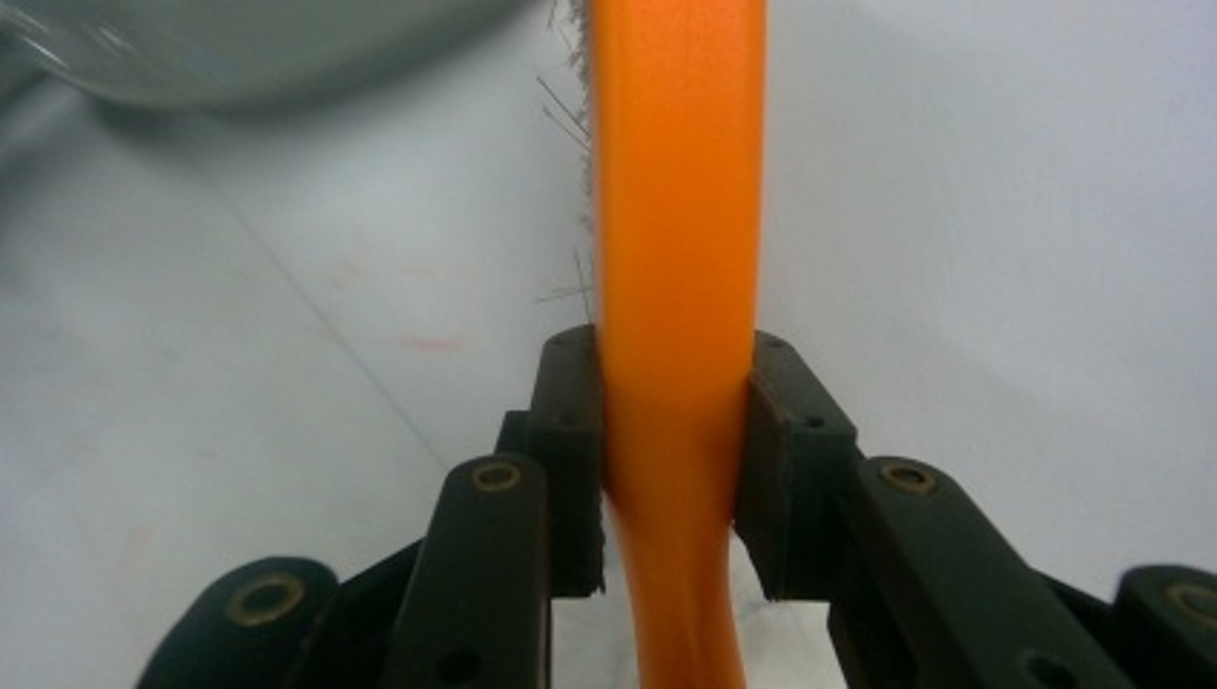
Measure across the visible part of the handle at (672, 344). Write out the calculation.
Actual size ≈ 2.2 cm
Edges: (598, 344), (753, 344)
Apparent size = 753 − 598 = 155 px
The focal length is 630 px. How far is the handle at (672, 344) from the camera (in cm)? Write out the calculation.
Distance = focal length × actual size / apparent size = 630 × 2.2 / 155 = 8.9 cm
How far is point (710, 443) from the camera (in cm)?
9.0
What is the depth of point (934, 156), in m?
0.169
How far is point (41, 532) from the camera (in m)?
0.179
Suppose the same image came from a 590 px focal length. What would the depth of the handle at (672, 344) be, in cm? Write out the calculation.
Distance = focal length × actual size / apparent size = 590 × 2.2 / 155 = 8.4 cm
